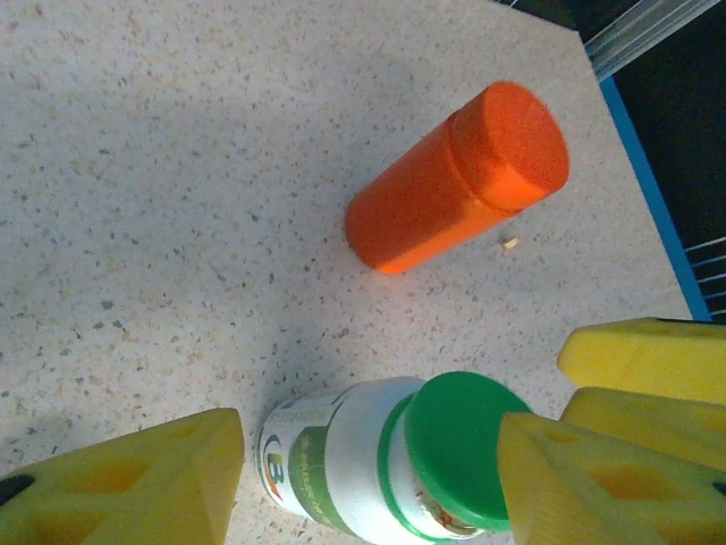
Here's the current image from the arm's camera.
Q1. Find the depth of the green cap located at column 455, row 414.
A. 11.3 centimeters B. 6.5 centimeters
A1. A. 11.3 centimeters

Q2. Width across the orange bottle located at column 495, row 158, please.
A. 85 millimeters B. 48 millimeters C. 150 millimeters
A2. B. 48 millimeters

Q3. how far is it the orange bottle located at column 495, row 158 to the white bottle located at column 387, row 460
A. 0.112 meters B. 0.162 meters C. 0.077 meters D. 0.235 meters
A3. A. 0.112 meters

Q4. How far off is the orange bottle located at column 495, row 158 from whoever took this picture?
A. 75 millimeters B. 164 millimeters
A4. B. 164 millimeters

